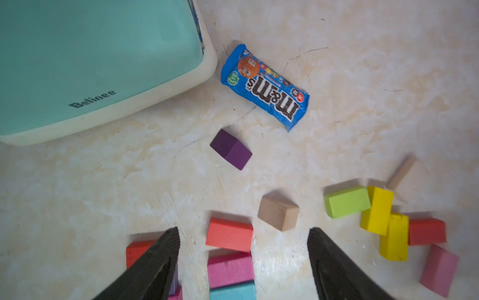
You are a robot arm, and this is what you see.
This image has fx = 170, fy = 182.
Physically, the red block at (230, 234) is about six centimetres in length.
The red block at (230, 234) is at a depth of twenty-two centimetres.
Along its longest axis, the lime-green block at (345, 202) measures six centimetres.
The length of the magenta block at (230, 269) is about six centimetres.
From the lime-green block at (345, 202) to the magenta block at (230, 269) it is eighteen centimetres.
